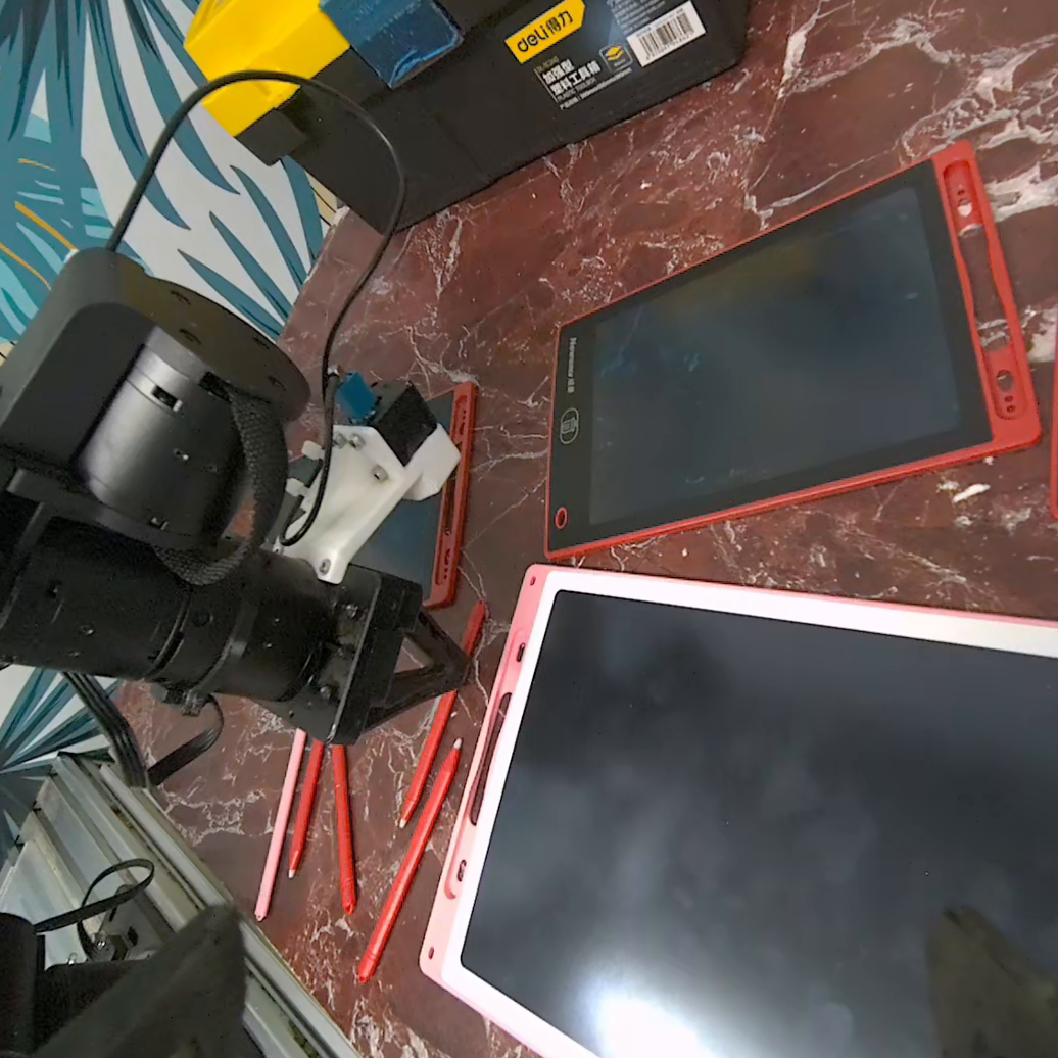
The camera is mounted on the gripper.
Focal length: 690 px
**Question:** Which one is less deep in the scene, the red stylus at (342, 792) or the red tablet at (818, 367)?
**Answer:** the red tablet

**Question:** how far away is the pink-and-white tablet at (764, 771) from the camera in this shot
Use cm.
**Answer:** approximately 26.4cm

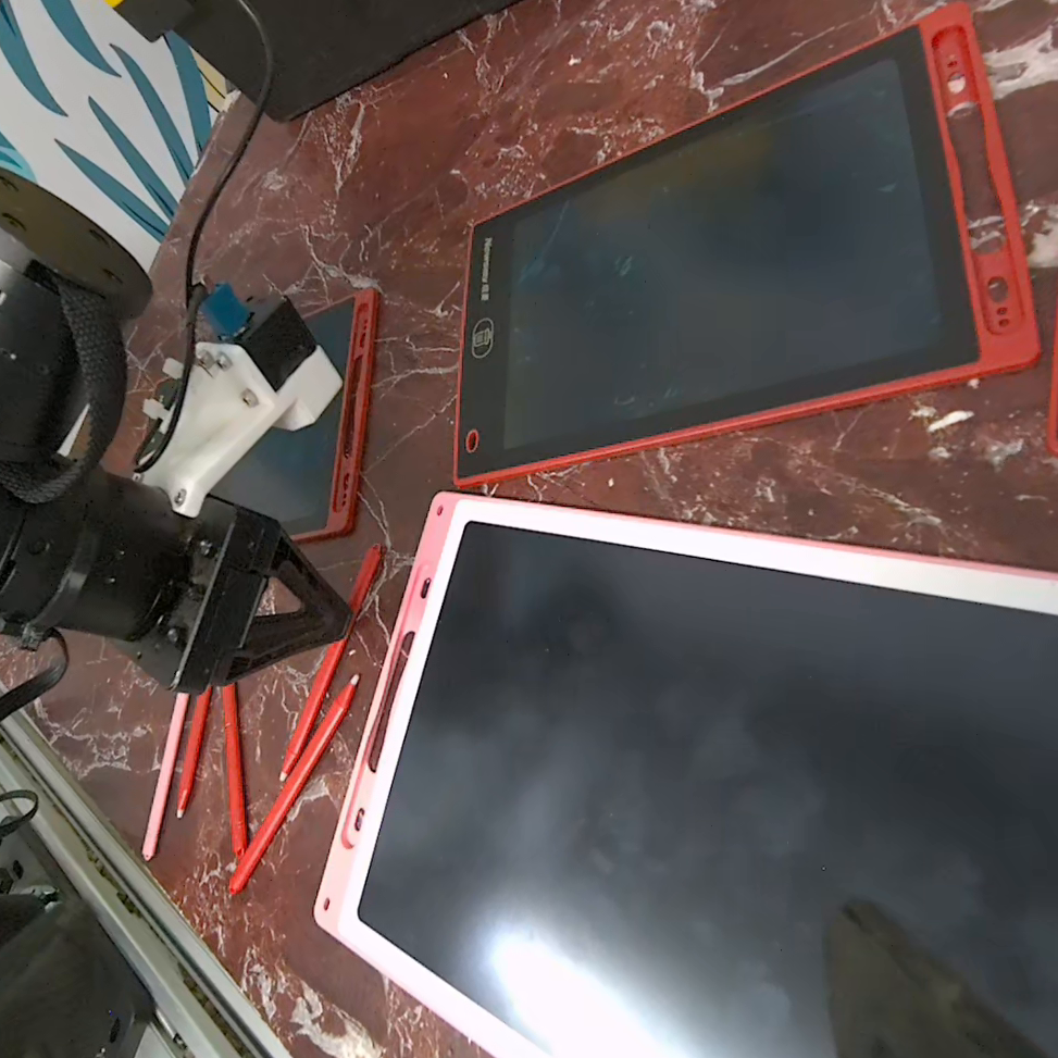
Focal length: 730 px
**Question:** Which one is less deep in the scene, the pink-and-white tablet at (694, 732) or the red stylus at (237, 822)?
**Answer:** the pink-and-white tablet

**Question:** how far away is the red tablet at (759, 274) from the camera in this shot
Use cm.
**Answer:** approximately 29.0cm

